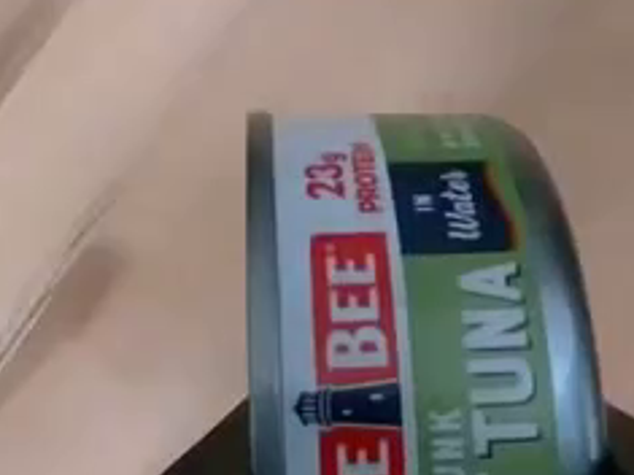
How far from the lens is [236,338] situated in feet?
0.875

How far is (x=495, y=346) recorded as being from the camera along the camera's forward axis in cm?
8.1

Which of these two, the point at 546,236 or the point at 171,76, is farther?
the point at 171,76

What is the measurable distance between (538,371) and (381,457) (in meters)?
0.017

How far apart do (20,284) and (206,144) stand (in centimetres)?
6.9

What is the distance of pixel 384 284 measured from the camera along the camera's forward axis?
0.084 metres

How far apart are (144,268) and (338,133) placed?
0.174 meters

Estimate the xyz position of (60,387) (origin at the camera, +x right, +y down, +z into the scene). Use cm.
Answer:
(-7.7, 4.5, 26.3)

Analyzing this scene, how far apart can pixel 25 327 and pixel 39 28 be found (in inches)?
3.45

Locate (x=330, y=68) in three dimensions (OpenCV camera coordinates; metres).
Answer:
(0.004, -0.051, 0.266)

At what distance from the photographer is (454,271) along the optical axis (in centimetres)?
8.5

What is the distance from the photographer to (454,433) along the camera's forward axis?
78 millimetres

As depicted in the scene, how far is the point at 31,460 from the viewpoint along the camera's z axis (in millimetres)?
263

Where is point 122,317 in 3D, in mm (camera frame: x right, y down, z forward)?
(-58, 24, 264)

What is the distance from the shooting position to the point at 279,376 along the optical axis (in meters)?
0.080

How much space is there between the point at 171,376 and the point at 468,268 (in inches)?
7.61

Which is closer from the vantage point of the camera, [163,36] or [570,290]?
[570,290]

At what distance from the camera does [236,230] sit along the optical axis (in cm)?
26.5

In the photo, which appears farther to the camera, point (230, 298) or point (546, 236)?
point (230, 298)

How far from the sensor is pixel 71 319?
263mm
